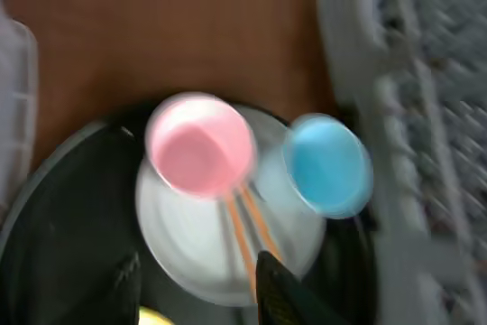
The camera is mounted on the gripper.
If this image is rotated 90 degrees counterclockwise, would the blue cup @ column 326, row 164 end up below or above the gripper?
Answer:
above
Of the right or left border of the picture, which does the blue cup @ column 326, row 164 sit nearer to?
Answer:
right
